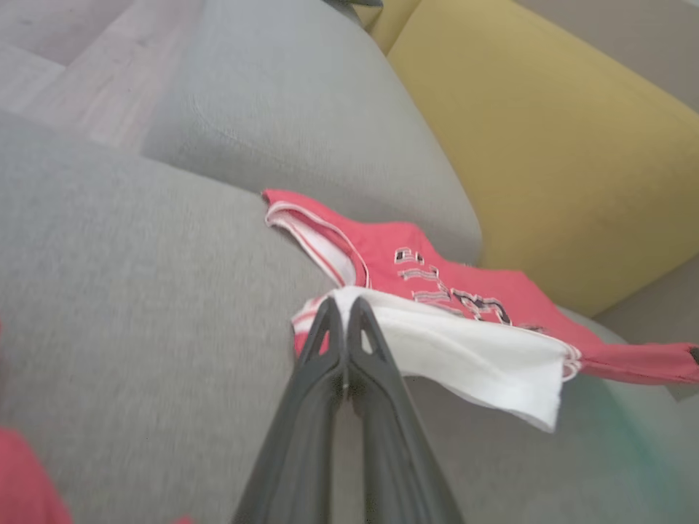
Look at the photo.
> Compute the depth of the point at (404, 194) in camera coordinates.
55.0 centimetres
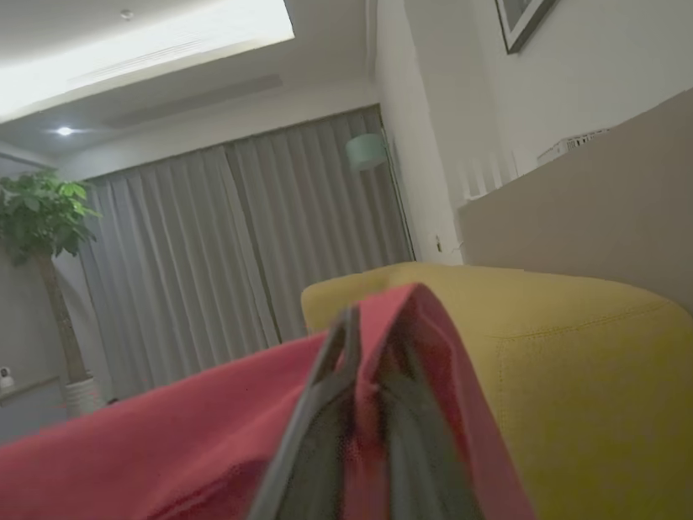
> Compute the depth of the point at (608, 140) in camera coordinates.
63.6 centimetres
